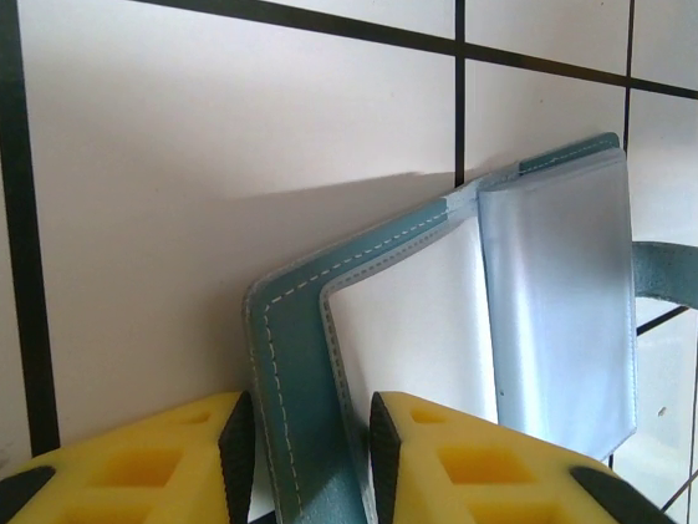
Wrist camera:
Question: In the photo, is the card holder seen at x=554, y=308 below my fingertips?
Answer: No.

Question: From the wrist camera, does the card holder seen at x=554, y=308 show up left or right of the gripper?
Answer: Looks like right.

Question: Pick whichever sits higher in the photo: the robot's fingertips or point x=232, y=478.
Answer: The robot's fingertips are higher in the photo.

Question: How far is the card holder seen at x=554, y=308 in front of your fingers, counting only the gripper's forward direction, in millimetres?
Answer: Something like 43 mm.

